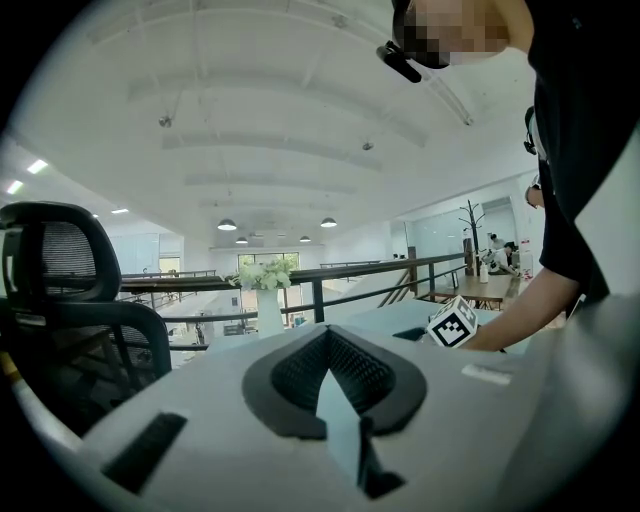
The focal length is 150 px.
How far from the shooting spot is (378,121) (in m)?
2.346

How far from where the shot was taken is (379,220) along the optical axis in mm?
4723

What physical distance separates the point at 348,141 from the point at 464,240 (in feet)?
11.458

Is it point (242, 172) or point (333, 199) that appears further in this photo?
point (333, 199)

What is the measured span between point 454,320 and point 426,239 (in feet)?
18.678

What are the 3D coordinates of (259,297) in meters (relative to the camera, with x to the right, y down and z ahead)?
(-0.214, 0.144, 0.461)

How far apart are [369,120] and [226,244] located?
22.987 ft

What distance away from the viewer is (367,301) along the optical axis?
9.659 feet

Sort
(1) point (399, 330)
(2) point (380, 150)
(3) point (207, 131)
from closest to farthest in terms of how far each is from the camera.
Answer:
(1) point (399, 330), (3) point (207, 131), (2) point (380, 150)

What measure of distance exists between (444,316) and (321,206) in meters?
6.736

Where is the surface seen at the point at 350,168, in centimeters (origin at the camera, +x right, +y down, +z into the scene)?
(80.0, -266.7, 432.1)

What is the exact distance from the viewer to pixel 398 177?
3856 millimetres

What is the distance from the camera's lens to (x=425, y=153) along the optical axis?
2.962 metres

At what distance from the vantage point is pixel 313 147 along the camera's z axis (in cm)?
338.1

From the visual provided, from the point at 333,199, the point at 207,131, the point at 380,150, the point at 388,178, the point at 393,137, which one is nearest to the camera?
the point at 207,131

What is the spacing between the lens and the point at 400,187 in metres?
3.850

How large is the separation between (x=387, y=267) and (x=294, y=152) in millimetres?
3770

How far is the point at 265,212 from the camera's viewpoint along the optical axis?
617.2 centimetres

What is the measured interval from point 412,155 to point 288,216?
5315 mm

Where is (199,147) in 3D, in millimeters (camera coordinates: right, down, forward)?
(-2989, -2538, 2529)

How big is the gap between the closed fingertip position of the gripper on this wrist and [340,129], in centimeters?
395.0

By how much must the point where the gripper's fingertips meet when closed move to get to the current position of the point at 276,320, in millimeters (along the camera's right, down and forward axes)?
(-172, 175, 366)

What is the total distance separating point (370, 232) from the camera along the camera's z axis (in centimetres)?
521.5

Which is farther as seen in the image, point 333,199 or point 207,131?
point 333,199

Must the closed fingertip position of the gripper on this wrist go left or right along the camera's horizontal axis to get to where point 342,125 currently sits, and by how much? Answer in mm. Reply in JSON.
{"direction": "right", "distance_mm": 376}

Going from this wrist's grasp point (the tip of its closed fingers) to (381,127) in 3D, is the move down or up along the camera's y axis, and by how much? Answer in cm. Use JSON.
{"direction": "up", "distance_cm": 278.0}
